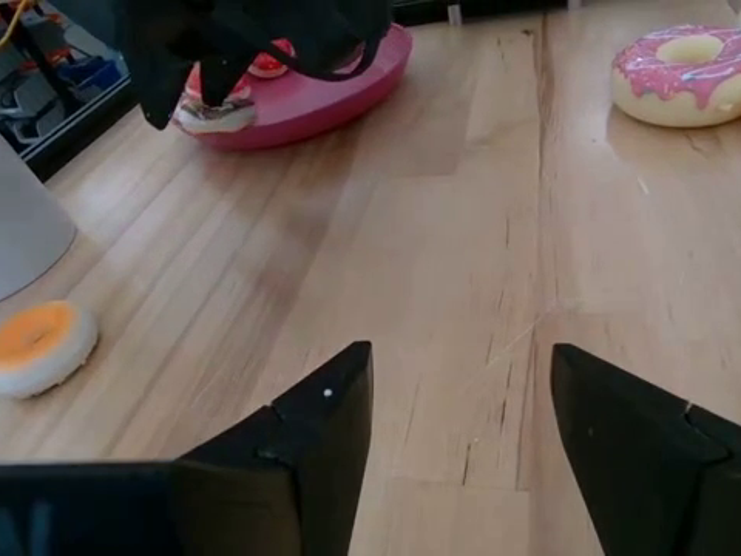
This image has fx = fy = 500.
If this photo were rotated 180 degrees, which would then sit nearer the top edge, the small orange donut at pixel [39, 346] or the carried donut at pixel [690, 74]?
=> The small orange donut
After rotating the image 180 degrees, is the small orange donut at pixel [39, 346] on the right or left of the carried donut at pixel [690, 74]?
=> Right
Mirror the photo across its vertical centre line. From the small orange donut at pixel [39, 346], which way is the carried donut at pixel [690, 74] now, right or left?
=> Left
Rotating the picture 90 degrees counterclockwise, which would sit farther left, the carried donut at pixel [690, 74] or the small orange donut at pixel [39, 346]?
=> The carried donut
